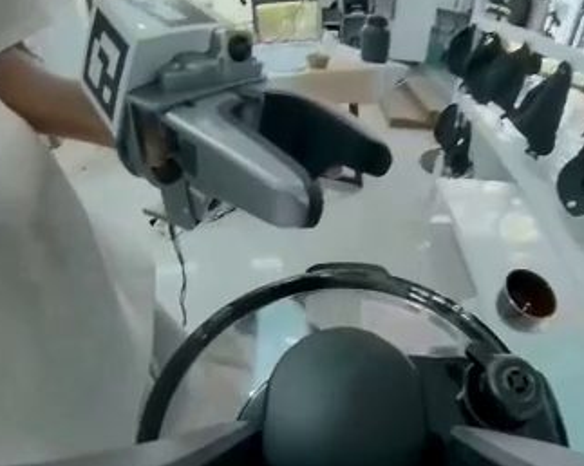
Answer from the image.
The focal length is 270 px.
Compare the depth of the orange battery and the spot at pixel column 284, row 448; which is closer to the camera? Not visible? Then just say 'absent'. absent
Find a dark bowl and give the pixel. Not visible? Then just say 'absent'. column 527, row 295
